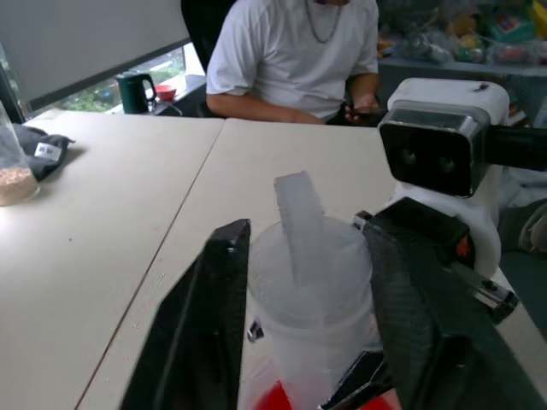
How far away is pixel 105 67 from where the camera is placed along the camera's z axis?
1113mm

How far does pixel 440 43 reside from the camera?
1.329 m

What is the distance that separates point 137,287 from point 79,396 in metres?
0.106

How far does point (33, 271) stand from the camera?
345mm

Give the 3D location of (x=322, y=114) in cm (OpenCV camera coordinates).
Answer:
(15.2, -27.9, 103.1)

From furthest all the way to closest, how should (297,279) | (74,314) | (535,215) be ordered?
(74,314) → (535,215) → (297,279)

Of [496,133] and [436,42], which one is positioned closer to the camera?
[496,133]

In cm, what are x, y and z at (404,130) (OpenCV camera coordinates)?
(5.7, -3.3, 14.5)

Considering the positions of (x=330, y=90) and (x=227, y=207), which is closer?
(x=227, y=207)

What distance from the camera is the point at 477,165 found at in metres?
0.136

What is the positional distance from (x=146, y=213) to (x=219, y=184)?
112 mm

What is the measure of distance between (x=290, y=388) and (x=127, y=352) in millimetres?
215

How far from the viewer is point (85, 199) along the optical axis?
1.487 ft

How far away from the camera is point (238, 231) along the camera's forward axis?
0.090 metres

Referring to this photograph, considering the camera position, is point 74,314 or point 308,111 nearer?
point 74,314

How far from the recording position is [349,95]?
1.078 m

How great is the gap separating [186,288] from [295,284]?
0.035m

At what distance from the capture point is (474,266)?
0.552 feet

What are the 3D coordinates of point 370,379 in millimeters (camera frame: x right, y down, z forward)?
(30, 54, 104)

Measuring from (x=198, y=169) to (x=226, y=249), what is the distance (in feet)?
1.520

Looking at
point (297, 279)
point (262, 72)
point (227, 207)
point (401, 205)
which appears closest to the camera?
point (297, 279)

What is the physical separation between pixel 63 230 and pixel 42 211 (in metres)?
0.057

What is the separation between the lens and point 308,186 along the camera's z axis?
11.1 cm
